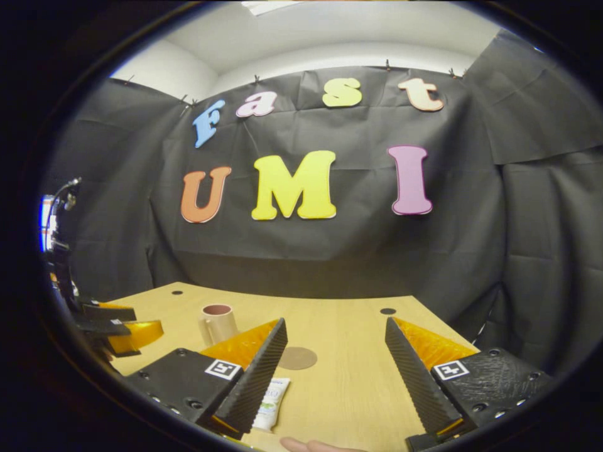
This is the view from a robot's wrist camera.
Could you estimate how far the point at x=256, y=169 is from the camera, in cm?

74.9 centimetres

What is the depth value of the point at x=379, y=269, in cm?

60.5 centimetres

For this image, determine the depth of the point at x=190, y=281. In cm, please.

73.4 centimetres

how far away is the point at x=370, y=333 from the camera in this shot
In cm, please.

40.2 centimetres

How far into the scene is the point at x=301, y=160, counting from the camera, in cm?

69.3 centimetres

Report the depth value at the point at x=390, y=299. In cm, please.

58.0 centimetres

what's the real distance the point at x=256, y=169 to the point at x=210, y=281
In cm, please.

54.2 centimetres

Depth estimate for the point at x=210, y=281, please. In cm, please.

75.2 centimetres

